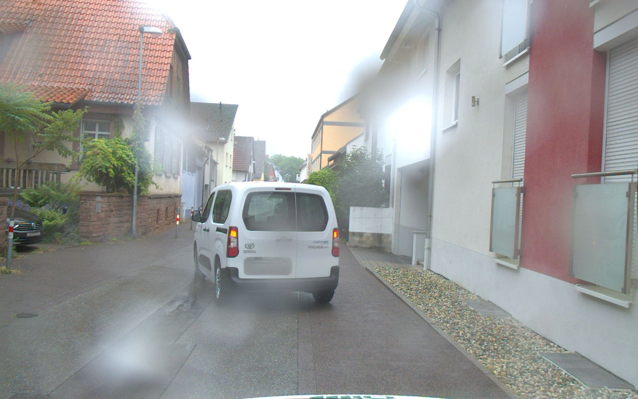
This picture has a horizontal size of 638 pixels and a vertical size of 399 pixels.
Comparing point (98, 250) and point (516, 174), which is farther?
point (98, 250)

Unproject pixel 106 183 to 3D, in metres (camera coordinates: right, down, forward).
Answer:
(-6.50, -0.38, 16.00)

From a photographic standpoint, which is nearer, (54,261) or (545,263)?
(545,263)

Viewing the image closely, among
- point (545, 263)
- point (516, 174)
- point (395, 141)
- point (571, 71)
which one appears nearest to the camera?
point (571, 71)

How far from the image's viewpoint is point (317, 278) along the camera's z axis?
7.61 m

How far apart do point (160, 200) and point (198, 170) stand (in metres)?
20.4

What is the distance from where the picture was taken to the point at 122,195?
16.2 m

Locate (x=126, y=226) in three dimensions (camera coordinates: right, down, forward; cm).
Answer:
(-617, 90, 1676)

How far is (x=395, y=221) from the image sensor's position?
18.6 metres

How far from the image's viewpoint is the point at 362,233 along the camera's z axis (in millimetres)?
18690

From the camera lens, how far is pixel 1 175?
17492 millimetres

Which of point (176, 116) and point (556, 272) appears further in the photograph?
point (176, 116)

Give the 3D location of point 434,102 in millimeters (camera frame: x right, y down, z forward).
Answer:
(2692, -2182, 13093)

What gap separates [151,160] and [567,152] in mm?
14213

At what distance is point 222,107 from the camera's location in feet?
193

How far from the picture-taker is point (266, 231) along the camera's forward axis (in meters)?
7.40

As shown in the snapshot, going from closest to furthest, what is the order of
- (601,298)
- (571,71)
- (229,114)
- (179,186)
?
1. (601,298)
2. (571,71)
3. (179,186)
4. (229,114)

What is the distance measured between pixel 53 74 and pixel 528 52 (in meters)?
16.5

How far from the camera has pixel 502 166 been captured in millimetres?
8377

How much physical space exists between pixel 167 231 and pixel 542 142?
17430mm

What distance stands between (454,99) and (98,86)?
12.4 metres

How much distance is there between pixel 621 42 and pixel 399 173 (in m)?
13.1

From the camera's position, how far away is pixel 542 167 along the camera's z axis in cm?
693
